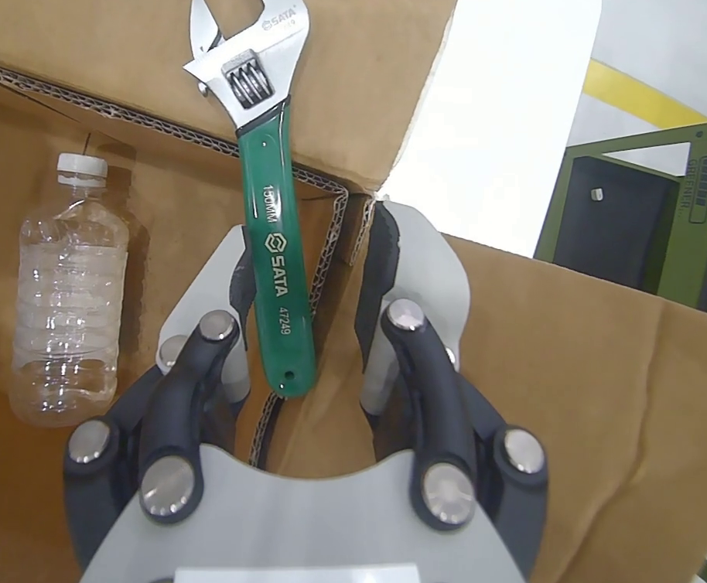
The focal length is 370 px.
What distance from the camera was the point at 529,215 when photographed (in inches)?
13.42

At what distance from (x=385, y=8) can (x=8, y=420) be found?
1.163 feet

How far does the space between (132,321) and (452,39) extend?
13.71 inches

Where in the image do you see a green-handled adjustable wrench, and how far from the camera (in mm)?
[266,206], 124 mm

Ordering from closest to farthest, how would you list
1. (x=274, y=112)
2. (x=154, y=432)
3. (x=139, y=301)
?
1. (x=154, y=432)
2. (x=274, y=112)
3. (x=139, y=301)

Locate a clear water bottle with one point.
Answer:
(65, 304)

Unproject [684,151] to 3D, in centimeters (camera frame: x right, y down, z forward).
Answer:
(99.2, -41.0, 108.7)

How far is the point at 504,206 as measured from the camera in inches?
13.14

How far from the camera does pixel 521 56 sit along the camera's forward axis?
30.4cm

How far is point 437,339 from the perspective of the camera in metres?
0.086

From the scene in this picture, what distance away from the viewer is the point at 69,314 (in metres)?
0.232

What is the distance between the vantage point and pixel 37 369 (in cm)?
22.8

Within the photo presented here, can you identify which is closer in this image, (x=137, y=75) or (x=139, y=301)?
(x=137, y=75)

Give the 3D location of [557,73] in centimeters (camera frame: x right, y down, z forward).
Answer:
(18.2, -19.2, 31.4)

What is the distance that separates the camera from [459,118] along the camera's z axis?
0.306m

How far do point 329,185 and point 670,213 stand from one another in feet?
3.981

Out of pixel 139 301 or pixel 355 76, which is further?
pixel 139 301

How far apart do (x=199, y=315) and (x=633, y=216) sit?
1175mm

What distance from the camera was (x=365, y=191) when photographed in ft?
0.458

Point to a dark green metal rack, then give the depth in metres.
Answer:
[687,214], 0.622 metres
